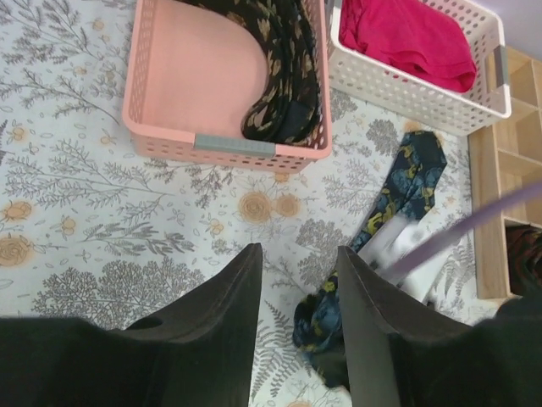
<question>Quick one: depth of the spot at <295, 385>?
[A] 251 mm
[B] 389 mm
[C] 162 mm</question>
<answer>[B]</answer>
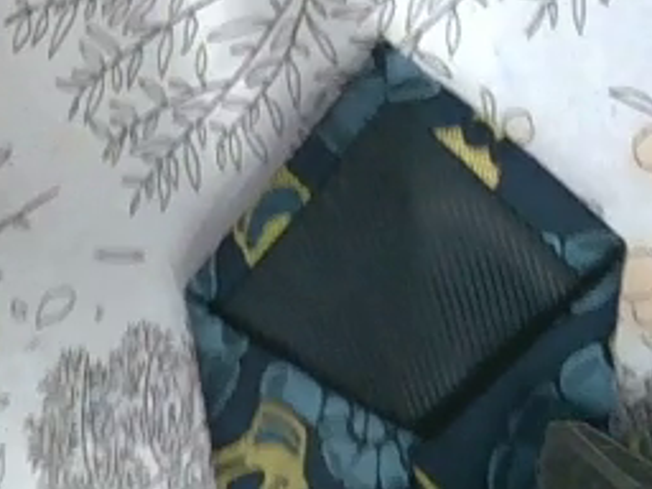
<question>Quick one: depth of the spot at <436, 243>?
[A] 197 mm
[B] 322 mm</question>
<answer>[A]</answer>
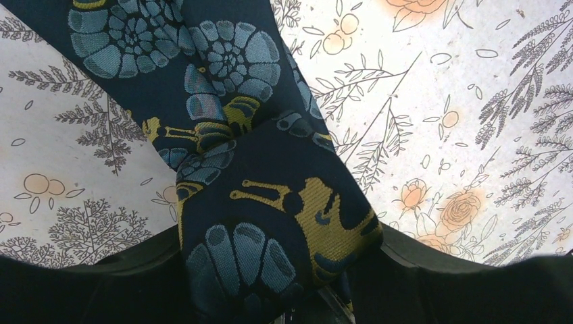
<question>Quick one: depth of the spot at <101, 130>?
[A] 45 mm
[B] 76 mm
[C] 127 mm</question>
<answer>[C]</answer>
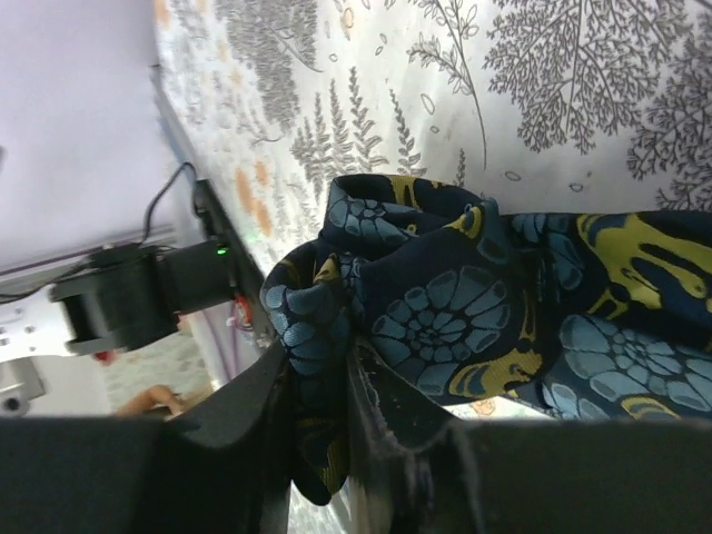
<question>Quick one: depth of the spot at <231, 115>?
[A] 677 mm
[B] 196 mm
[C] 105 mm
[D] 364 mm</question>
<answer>[D]</answer>
